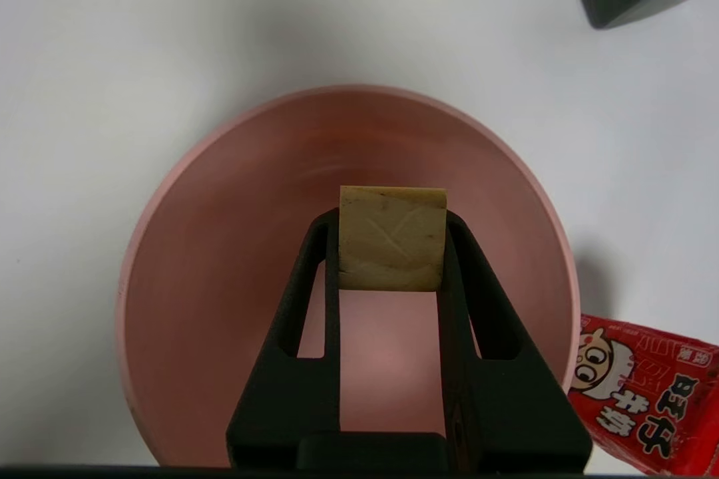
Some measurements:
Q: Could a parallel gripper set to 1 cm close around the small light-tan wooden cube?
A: no
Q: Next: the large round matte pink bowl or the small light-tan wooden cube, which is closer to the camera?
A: I'd say the small light-tan wooden cube.
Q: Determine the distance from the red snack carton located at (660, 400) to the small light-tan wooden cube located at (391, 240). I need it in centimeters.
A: 11.9 cm
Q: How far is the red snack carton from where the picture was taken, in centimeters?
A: Approximately 14.9 cm.
